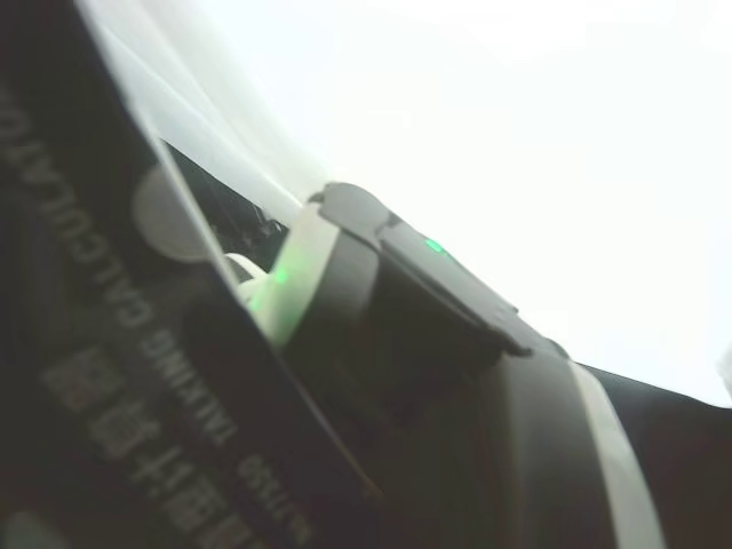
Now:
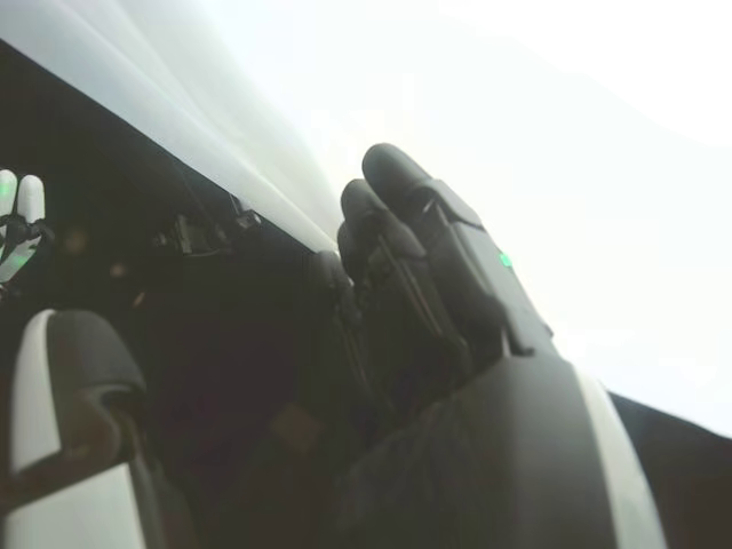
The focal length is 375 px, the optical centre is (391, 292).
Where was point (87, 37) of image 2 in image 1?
[137, 74]
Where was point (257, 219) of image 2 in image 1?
[278, 227]
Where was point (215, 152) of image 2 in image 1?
[242, 168]
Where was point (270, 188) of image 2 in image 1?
[289, 198]
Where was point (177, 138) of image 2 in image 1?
[210, 157]
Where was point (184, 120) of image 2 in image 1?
[216, 142]
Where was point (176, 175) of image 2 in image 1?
[209, 189]
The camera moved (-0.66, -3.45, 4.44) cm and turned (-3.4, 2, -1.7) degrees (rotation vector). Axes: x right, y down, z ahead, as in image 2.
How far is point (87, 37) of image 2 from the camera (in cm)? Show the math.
Match in image 1: (137, 74)
Lens distortion: too large to triangulate
Estimated depth ≈ 30.2 cm
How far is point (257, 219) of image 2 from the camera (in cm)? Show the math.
Match in image 1: (278, 227)
Lens distortion: small
Corrected for the turn = (278, 227) rotated by (3.4, -2, 1.7) degrees = (264, 199)
Shift in y = 199 − 219 = -20 px
Pixels from centre = 199 − 292 = -93 px
Depth = (focal length × move down − pixels from centre × move ahead) ÷ shift = (375 × (-3.45) − (-93) × 4.44) ÷ (-20) = (-1293.75 − (-412.92)) ÷ (-20) = -880.83 ÷ (-20) = 44.0 cm
